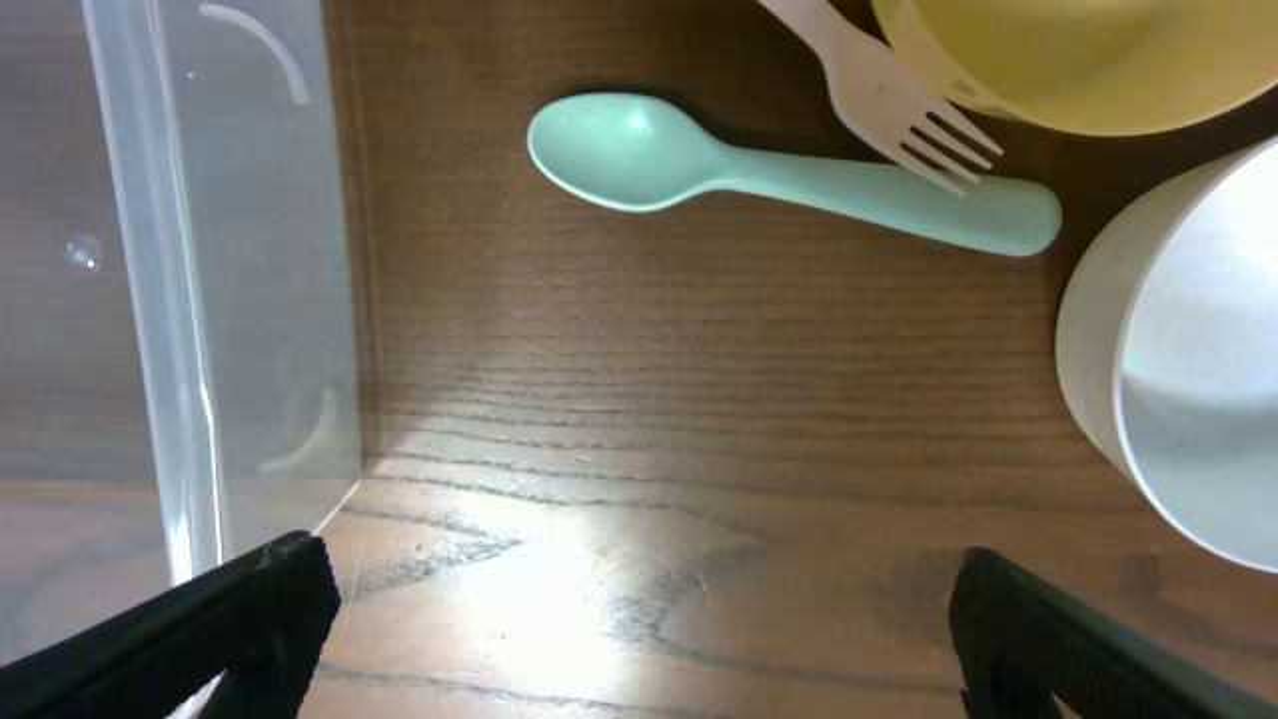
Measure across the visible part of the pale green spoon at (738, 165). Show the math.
Physical span ~ 15.8 cm
Edges: (527, 141), (1057, 202)
Apparent span = sqrt((1057 - 527)**2 + (202 - 141)**2) = 533 px
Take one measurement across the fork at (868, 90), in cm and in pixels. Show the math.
Physical span ~ 2.4 cm
Edges: (841, 121), (897, 59)
Apparent span = sqrt((897 - 841)**2 + (121 - 59)**2) = 84 px
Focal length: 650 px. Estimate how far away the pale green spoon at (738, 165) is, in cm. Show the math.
Distance from the camera = focal length * physical span / apparent span = 650 * 15.8 / 533 = 19.3 cm
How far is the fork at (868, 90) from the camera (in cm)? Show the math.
Distance from the camera = focal length * physical span / apparent span = 650 * 2.4 / 84 = 18.6 cm
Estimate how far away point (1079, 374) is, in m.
0.18
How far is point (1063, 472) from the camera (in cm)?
21.4
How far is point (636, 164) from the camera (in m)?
0.19
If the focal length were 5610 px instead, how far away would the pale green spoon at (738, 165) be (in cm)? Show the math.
Distance from the camera = focal length * physical span / apparent span = 5610 * 15.8 / 533 = 166.3 cm
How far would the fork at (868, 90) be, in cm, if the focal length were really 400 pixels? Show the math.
Distance from the camera = focal length * physical span / apparent span = 400 * 2.4 / 84 = 11.4 cm
